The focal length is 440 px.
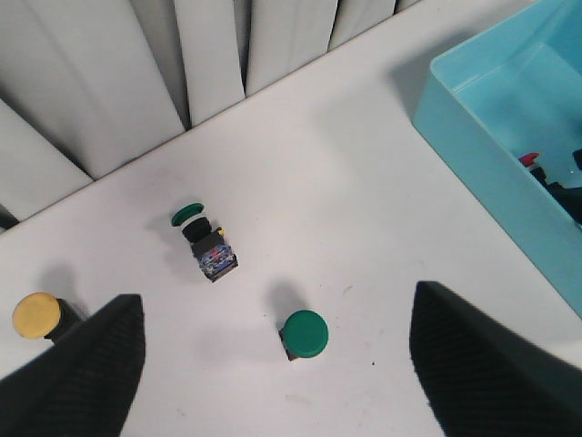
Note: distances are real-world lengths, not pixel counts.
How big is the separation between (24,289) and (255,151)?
0.283m

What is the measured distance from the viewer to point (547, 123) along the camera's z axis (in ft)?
1.749

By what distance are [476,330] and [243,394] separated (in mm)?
390

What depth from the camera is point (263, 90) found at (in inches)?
21.80

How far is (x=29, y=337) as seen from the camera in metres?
0.373

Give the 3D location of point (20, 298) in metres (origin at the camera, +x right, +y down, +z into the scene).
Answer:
(-0.277, 0.102, 0.459)

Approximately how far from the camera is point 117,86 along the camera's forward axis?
14.91 inches

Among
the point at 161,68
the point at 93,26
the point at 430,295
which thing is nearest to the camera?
the point at 430,295

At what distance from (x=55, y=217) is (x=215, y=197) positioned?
17.2 centimetres

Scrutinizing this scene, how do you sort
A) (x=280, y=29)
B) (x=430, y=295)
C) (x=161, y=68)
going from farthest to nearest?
(x=280, y=29)
(x=161, y=68)
(x=430, y=295)

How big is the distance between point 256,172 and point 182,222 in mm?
106

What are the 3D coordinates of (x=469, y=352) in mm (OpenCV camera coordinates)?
(34, 29, 85)

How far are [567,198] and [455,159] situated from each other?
117 mm

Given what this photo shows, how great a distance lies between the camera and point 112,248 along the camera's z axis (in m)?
0.479

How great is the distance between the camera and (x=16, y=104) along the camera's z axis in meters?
0.377

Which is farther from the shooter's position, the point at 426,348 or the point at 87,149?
the point at 87,149

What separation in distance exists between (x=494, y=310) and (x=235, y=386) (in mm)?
271

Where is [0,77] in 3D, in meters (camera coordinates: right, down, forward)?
(-0.224, -0.093, 0.346)

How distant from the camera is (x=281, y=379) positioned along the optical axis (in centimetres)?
43.5

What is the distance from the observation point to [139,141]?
19.26 inches

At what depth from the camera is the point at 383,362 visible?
44.2cm

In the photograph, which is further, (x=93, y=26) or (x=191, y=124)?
(x=191, y=124)
